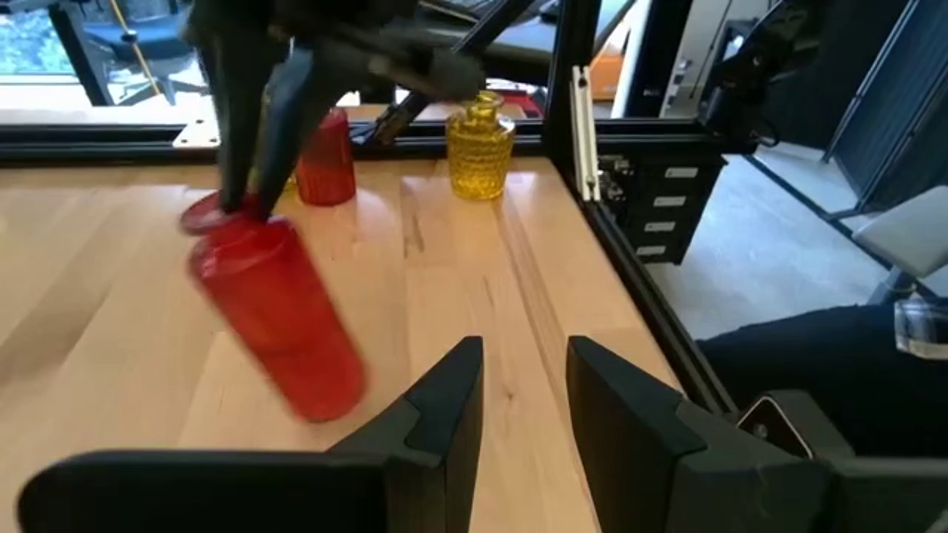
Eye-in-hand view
Query: If the yellow vase at (477, 147) slid into the red vase at (323, 154), which way would the red vase at (323, 154) get knocked from the camera's view, left or right?
Result: left
Query: Would shifting the yellow vase at (477, 147) to the right, in the camera's view, reduce its clearance from the red vase at (323, 154)?
Result: no
